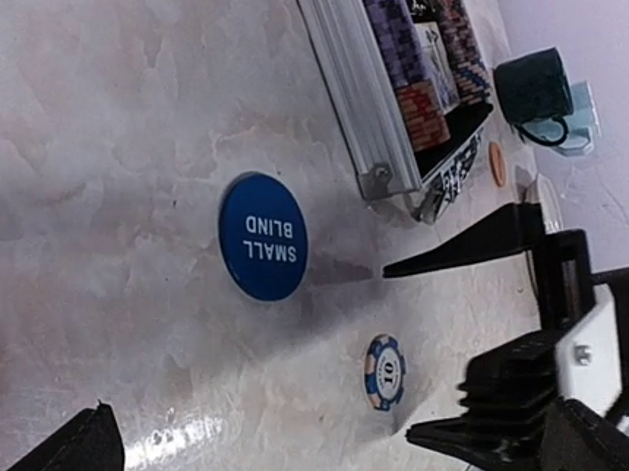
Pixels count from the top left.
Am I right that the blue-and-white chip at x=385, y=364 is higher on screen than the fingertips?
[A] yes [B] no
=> [A]
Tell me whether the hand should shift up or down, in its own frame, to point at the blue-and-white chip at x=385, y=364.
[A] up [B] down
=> [B]
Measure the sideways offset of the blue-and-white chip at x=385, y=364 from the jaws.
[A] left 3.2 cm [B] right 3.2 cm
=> [B]
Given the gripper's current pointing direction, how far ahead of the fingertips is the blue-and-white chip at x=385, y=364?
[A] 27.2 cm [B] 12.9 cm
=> [B]
